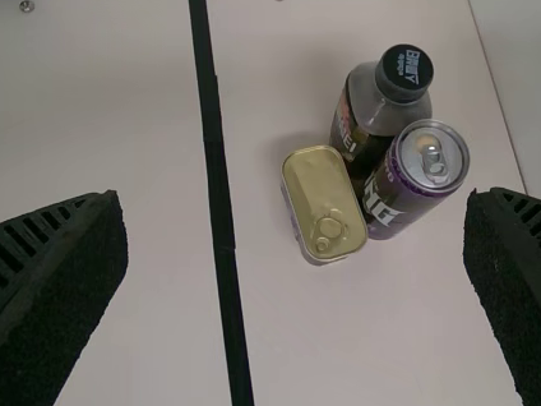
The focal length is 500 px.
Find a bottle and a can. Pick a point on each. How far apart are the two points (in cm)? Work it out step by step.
Bottle: at (385, 96), depth ≈ 36.6 cm
Can: at (422, 169), depth ≈ 34.8 cm
Gap across the image ≈ 5.8 cm
Depth gap = 36.6 − 34.8 = 1.8 cm
Distance = √(gap across the image² + depth gap²) = √(5.8² + 1.8²) = 6.1 cm
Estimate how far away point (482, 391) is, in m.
0.45
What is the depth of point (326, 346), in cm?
44.0
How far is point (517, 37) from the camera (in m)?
0.52
